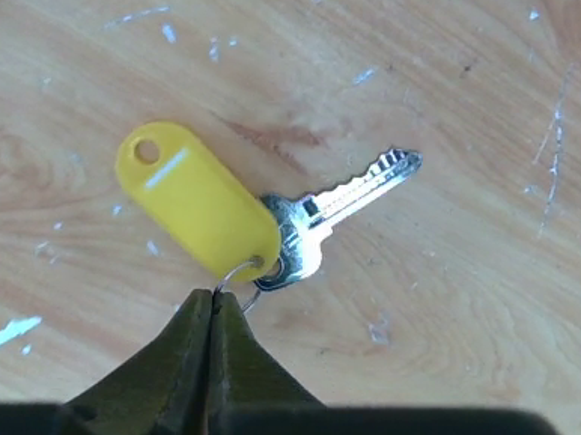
Prompt: In this picture, how far from the camera is the point at (491, 301)? Answer in a sentence.
Response: In camera coordinates, the point at (491, 301) has a depth of 17.2cm.

Prompt: please estimate depth for the point at (527, 172)
Answer in a sentence.
Response: Measured from the camera, the point at (527, 172) is 15.6cm away.

Prompt: Okay, how far behind the point at (244, 342) does the point at (447, 181) sit? Answer in a sentence.
Response: The offset in depth of the point at (447, 181) relative to the point at (244, 342) is 4.8cm.

Prompt: Please tell me the depth of the point at (294, 29) as seen from the camera. Answer in a sentence.
Response: The point at (294, 29) is at a depth of 13.3cm.

Prompt: What's the z-distance of the point at (161, 158) from the camera? Answer in a sentence.
Response: Along the camera's viewing axis, the point at (161, 158) is 13.8cm out.

